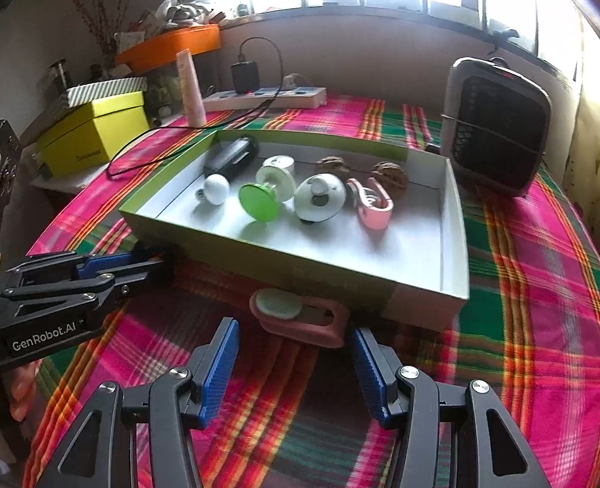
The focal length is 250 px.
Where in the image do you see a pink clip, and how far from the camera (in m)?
[372, 208], 0.167 m

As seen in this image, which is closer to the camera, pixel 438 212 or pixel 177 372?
pixel 177 372

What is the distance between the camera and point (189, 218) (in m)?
0.200

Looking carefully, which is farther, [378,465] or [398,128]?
[398,128]

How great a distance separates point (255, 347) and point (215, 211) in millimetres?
123

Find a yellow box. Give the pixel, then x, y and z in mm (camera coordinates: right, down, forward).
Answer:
[95, 132], at (-360, -208, 308)

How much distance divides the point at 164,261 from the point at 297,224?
97 millimetres

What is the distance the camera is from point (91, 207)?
0.812ft

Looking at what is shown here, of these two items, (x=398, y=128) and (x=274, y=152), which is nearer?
(x=274, y=152)

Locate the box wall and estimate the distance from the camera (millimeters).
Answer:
(334, 280), 121 millimeters

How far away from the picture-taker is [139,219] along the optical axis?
157 millimetres

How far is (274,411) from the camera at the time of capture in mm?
101

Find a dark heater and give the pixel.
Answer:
(498, 123)

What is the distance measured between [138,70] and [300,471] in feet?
2.410

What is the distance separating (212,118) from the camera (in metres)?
0.408

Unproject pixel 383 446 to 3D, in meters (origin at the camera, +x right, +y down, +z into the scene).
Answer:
(0.040, 0.092, 0.085)

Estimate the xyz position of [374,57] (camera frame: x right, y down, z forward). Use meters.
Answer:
(0.166, -0.408, 0.425)

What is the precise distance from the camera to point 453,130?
198mm

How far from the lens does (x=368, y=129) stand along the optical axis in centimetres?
31.5

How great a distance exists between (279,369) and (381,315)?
6.1 centimetres

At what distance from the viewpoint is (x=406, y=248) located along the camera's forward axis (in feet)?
0.531
